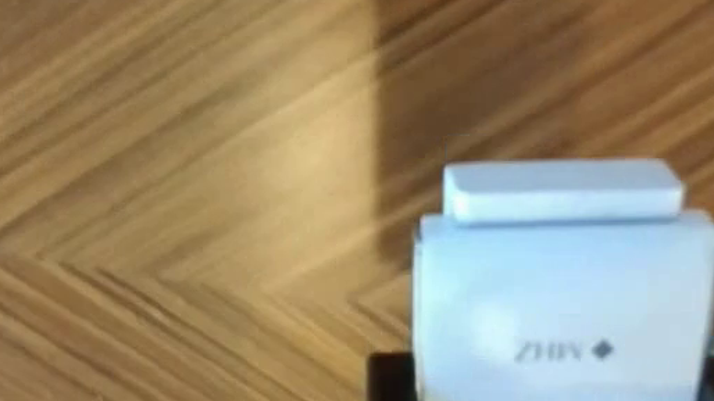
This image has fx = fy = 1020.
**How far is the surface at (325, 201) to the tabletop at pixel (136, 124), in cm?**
4.7 centimetres

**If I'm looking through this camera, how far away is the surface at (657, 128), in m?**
Estimated at 0.237 metres.

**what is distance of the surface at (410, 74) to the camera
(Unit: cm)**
Roughly 22.8 centimetres from the viewpoint.

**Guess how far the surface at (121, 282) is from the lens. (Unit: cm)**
I'd estimate 25.3 centimetres.

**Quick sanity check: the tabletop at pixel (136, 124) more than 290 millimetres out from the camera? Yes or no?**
No.

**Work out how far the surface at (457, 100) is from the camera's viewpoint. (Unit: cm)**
Its depth is about 23.2 centimetres.

